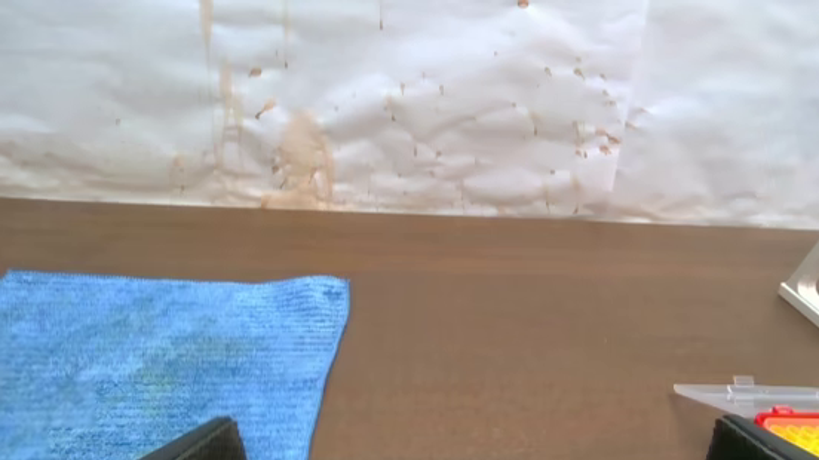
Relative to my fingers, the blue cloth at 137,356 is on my left.
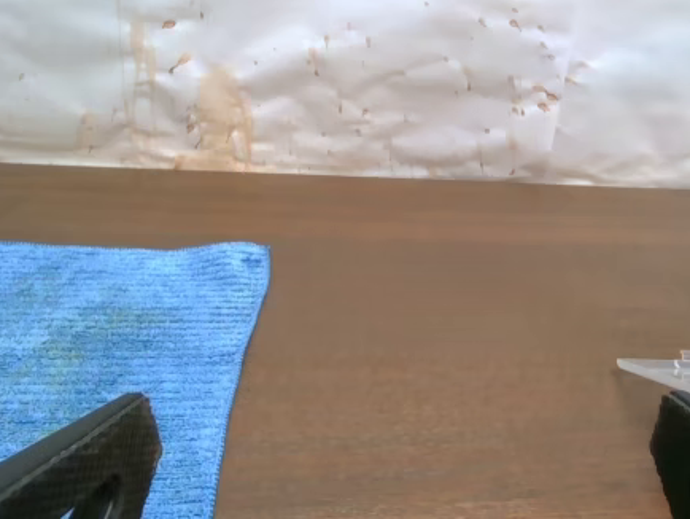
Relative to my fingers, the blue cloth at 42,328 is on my left.
